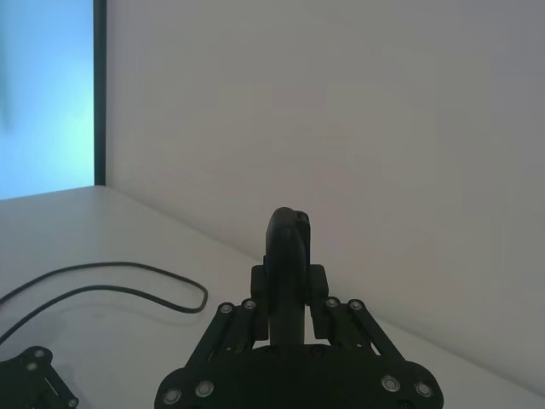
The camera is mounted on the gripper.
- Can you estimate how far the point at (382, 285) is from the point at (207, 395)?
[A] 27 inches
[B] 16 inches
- B
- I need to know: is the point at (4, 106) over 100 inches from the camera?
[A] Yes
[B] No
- B
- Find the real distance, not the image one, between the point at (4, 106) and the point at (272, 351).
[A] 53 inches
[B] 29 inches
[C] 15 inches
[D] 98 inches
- A
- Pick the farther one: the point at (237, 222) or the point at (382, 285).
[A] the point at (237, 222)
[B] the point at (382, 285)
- A
